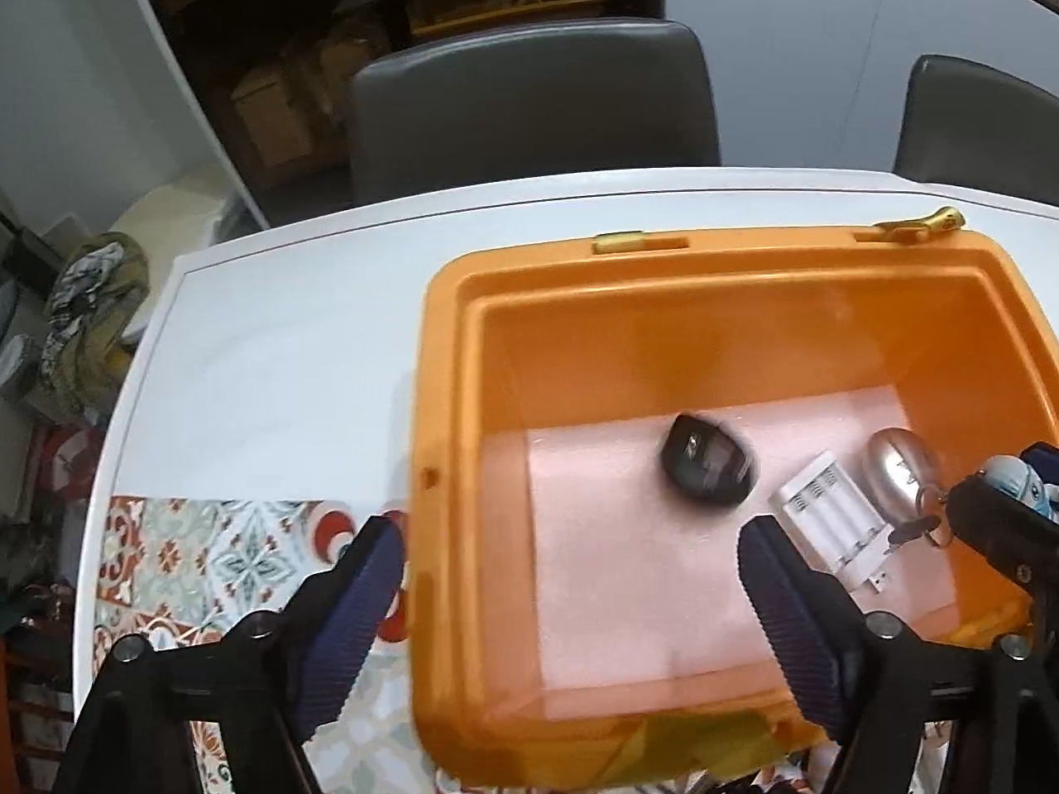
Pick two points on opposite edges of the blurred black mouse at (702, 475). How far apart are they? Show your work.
True size ~ 4.4 cm
Opposite edges: (690, 501), (726, 429)
Size in pixels = sqrt((726 - 690)**2 + (501 - 429)**2) = 80 px
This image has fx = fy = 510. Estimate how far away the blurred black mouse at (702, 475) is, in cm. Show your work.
Depth = focal length * true size / size in pixels = 510 * 4.4 / 80 = 28.1 cm
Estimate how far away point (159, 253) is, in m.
0.879
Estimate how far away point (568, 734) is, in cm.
12.1
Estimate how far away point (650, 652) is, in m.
0.245
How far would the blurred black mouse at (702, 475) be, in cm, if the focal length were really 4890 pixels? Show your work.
Depth = focal length * true size / size in pixels = 4890 * 4.4 / 80 = 268.9 cm
